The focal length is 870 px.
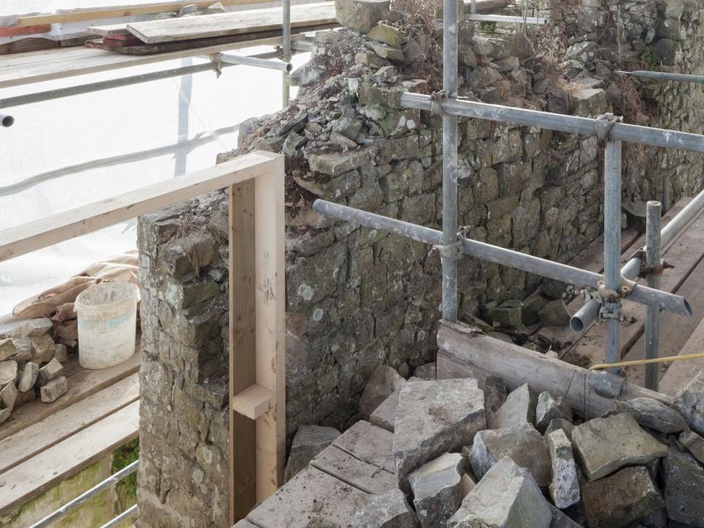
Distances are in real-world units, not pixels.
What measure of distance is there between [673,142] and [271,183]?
146 centimetres

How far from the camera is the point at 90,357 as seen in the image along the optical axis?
6.60 meters

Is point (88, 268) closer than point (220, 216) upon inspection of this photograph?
No

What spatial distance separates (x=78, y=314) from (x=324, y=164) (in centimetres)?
310

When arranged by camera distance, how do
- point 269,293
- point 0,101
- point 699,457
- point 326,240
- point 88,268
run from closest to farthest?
point 699,457, point 269,293, point 326,240, point 0,101, point 88,268

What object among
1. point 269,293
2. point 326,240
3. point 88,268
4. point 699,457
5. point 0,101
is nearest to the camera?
point 699,457

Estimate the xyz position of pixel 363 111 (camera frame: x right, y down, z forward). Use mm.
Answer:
(67, -775, 4434)

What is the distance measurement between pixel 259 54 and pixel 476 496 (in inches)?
200

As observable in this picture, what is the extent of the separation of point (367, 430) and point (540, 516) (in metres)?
1.01

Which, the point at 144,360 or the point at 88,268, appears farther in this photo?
the point at 88,268

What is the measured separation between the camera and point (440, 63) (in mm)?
4770

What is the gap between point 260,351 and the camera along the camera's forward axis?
342cm

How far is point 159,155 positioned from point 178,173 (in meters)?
0.34

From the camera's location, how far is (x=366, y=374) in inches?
178

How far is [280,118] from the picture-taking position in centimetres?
456

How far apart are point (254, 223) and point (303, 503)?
104 centimetres

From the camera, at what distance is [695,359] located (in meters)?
3.67

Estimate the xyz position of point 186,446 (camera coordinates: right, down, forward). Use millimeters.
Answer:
(-757, 860, 4391)

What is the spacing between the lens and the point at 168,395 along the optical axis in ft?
14.3

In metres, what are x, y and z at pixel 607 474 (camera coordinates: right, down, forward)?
(0.69, 0.57, 2.29)

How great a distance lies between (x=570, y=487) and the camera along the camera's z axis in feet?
7.55

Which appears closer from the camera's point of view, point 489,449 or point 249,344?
point 489,449

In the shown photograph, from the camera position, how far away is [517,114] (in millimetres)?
2899
